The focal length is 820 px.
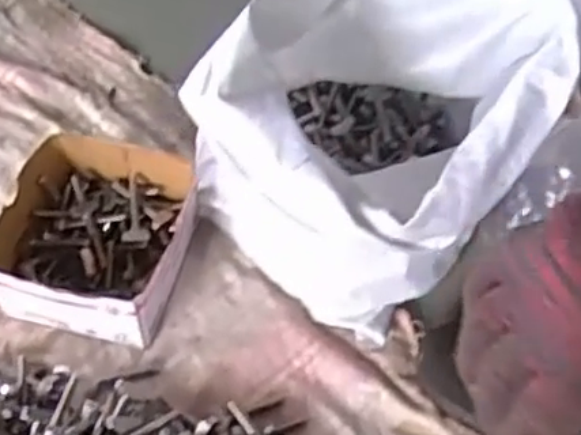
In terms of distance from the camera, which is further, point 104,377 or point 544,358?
point 104,377

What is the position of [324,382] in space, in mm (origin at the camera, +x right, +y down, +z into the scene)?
(28, 137, 674)

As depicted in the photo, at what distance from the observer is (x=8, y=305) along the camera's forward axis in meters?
0.684

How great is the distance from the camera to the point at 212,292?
0.717 metres

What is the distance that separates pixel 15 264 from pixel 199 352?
169 mm

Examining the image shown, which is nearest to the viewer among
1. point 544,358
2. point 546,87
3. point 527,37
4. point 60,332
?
point 544,358

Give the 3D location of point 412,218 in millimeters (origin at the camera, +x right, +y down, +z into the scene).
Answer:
(77, 0, 510)

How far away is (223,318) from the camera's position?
2.311 ft

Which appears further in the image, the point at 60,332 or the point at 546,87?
the point at 60,332

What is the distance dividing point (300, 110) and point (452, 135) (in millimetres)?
146

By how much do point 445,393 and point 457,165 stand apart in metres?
0.224

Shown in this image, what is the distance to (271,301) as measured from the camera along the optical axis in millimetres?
709

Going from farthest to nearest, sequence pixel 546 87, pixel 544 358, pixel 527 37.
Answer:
pixel 527 37 > pixel 546 87 > pixel 544 358

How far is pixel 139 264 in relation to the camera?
27.66 inches

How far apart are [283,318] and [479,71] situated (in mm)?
262

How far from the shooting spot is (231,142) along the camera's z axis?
0.527m

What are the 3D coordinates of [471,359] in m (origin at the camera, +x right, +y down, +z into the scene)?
(0.077, 0.061, 0.347)

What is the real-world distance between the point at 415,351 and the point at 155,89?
0.383 meters

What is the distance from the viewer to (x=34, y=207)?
0.705 meters

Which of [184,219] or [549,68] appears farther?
[184,219]

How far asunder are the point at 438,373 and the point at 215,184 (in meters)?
0.243

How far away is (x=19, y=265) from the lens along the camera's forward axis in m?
0.683

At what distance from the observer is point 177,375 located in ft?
2.215
